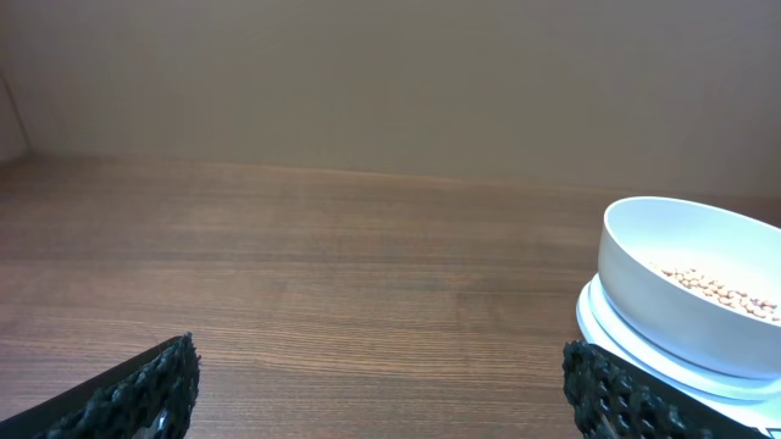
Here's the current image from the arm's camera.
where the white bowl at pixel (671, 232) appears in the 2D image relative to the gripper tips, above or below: above
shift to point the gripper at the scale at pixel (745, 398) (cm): right by 23.6; down by 14.9
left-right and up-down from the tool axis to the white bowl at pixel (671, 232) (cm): right by 25.9; down by 9.7
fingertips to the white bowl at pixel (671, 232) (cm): 37.3
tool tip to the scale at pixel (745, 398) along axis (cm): 11.3
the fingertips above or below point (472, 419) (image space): above
